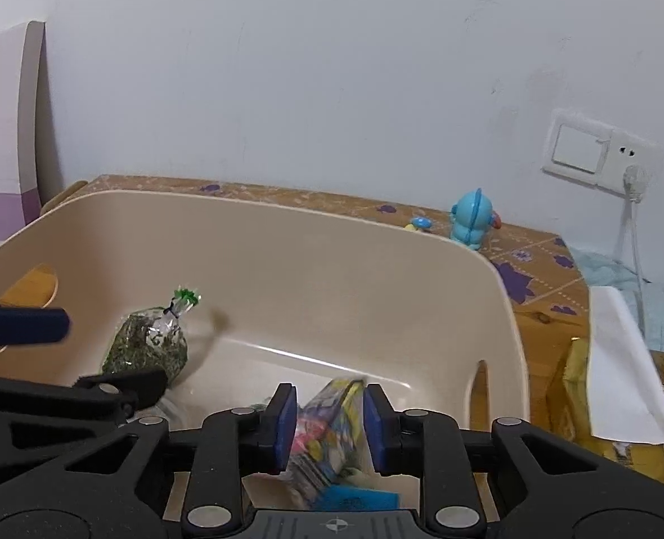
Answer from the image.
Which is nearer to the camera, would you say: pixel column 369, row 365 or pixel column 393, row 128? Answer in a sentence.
Of the two, pixel column 369, row 365 and pixel column 393, row 128, the one nearest the camera is pixel column 369, row 365.
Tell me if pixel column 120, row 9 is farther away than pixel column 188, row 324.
Yes
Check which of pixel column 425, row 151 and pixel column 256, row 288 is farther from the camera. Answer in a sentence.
For pixel column 425, row 151 versus pixel column 256, row 288, the deeper object is pixel column 425, row 151.
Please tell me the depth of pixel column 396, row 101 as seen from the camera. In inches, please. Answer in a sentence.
In camera coordinates, pixel column 396, row 101 has a depth of 19.9 inches.
